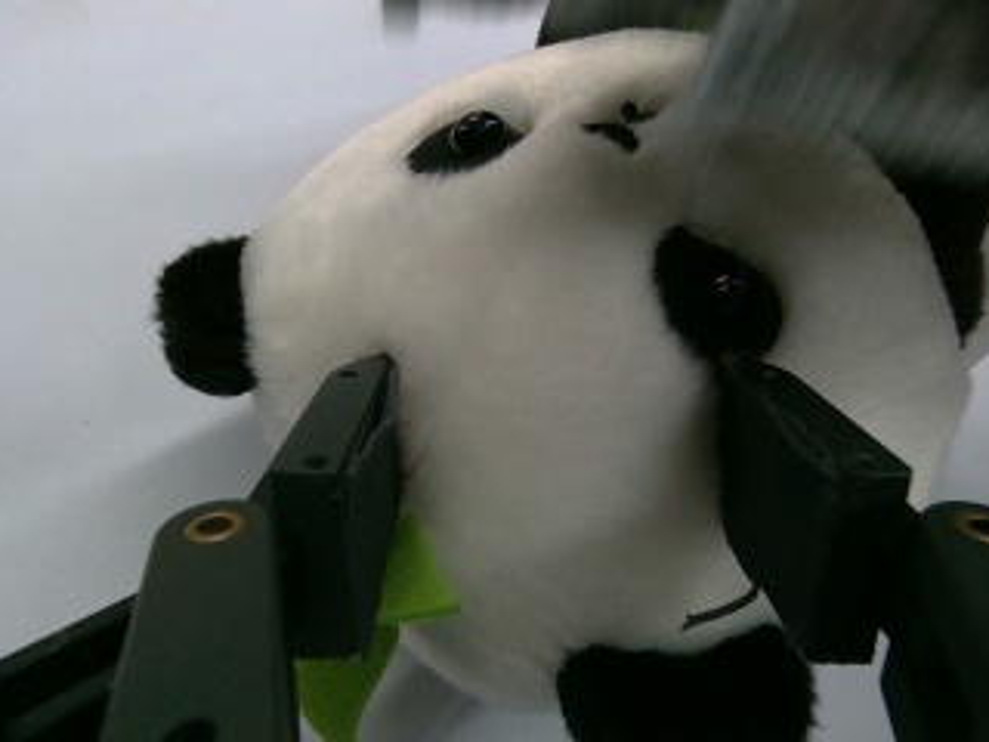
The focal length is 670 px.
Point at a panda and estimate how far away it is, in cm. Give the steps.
Position in the image: (554, 242)
Edge pixels: (409, 648), (688, 110)
Apparent size = sqrt((688 - 409)^2 + (648 - 110)^2) = 606 px
Real size ≈ 9.2 cm
Depth = focal length * real size / apparent size = 670 * 9.2 / 606 = 10.2 cm
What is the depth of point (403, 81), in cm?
29.8
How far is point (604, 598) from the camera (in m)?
0.09
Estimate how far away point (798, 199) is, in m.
0.09
